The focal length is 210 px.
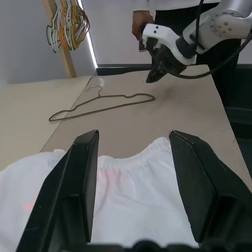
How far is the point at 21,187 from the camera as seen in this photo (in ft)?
1.17

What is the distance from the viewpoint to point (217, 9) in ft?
1.15

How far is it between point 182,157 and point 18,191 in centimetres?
35.4

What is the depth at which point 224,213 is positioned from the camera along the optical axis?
67 millimetres

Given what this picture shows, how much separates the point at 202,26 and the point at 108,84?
15.13 inches

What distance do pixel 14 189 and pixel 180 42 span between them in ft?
1.38

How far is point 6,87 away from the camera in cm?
86.9

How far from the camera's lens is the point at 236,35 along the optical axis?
35.3 centimetres

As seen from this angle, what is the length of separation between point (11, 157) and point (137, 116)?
1.021 feet

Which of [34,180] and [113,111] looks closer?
[34,180]

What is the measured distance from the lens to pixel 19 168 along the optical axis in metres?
0.38

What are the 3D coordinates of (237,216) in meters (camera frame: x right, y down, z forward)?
(0.034, 0.028, 0.065)

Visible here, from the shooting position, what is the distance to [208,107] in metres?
0.48

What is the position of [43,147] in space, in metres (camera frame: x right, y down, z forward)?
(-0.195, 0.050, 0.474)

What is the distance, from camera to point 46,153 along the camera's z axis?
400mm

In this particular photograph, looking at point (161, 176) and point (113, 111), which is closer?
point (161, 176)

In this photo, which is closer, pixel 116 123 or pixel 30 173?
pixel 30 173
